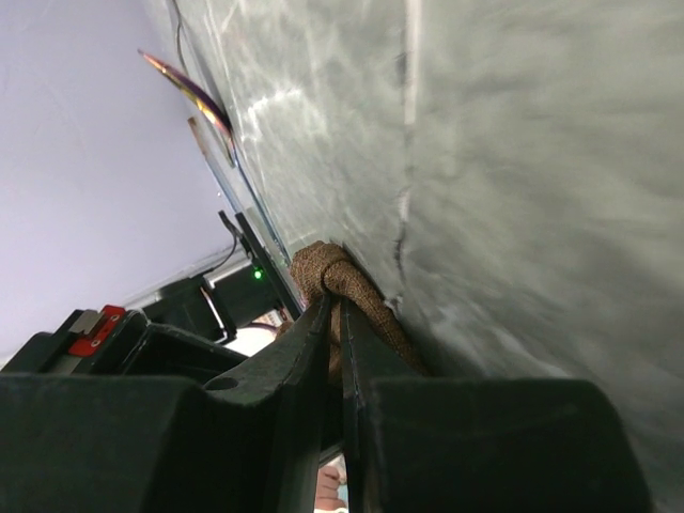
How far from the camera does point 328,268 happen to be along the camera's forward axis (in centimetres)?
14.4

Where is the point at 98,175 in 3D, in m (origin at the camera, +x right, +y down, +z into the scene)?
(-0.366, -0.114, 0.605)

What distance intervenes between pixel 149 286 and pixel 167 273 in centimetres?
4.3

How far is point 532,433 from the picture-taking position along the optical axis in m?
0.031

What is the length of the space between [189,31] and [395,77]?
21.8 centimetres

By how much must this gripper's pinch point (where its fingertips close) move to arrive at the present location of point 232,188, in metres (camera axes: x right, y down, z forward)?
(-0.145, -0.102, 0.387)

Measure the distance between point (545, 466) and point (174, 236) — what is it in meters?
0.809

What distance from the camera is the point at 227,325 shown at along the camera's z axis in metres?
0.471

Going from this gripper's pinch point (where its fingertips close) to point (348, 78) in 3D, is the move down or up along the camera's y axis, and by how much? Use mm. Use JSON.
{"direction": "up", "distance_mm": 52}

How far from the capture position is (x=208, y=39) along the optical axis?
0.189m

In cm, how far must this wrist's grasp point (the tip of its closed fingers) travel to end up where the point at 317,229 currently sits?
3.5

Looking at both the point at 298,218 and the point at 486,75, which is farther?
the point at 298,218

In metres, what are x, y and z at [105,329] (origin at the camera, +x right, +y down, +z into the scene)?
(-0.077, 0.024, 0.131)

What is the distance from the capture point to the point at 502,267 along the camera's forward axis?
6.3 cm

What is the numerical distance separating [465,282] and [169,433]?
0.175 ft

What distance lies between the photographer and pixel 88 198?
0.620 m

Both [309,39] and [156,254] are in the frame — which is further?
[156,254]

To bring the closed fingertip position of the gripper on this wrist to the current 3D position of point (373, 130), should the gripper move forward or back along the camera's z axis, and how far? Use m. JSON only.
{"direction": "back", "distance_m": 0.069}

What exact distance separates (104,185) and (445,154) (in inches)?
26.81

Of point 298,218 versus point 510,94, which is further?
point 298,218

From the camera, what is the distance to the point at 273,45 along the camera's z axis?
11.2 cm

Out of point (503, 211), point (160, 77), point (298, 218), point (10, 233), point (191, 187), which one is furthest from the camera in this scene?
point (191, 187)

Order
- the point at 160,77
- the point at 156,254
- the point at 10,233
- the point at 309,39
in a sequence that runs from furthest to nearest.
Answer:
the point at 156,254, the point at 10,233, the point at 160,77, the point at 309,39

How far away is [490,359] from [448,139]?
4.4 centimetres

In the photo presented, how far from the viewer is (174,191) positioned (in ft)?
2.284

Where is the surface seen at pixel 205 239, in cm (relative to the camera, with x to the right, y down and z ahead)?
(-28.0, -2.7, 81.3)

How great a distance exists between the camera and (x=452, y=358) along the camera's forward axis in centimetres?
9.9
